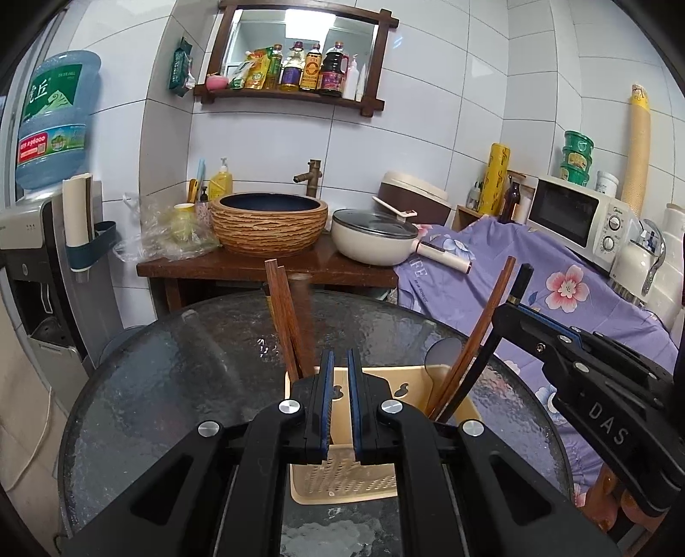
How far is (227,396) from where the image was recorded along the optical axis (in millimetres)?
319

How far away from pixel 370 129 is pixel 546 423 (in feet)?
3.793

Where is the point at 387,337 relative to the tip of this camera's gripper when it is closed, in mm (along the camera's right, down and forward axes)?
(89, 63, 376)

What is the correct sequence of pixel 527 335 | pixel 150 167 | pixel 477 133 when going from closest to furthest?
pixel 527 335 < pixel 150 167 < pixel 477 133

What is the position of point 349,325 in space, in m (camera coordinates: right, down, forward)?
(0.015, 0.076, 0.527)

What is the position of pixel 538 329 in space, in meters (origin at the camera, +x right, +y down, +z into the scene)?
(0.100, 0.021, 0.105)

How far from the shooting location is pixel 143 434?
0.223 metres

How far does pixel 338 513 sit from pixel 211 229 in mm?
793

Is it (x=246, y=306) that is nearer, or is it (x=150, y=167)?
(x=246, y=306)

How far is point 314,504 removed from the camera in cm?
20.9

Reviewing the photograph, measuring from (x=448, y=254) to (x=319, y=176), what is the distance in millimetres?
578

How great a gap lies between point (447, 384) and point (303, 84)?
1045mm

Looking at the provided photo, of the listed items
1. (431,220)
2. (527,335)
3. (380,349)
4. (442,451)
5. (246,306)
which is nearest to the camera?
(442,451)

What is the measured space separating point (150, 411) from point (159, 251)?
55.1 centimetres

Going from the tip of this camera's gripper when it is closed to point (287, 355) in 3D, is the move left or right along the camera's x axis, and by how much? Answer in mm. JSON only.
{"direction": "left", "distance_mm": 37}

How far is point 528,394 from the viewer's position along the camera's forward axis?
0.383m

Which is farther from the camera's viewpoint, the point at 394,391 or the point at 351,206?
the point at 351,206

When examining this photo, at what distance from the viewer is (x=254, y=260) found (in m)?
0.719

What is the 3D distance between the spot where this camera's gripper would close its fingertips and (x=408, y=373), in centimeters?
10.7

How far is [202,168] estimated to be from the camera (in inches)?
34.73

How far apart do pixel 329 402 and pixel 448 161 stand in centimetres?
131.2

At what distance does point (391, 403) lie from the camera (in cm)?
7.9

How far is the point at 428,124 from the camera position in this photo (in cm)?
99.5

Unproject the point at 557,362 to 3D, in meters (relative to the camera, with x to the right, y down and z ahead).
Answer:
(0.093, 0.032, 0.081)

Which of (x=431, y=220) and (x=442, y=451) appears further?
(x=431, y=220)

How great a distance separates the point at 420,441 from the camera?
0.205ft

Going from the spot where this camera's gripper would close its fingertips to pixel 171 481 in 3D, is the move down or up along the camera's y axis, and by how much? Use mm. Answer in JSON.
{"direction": "down", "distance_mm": 17}
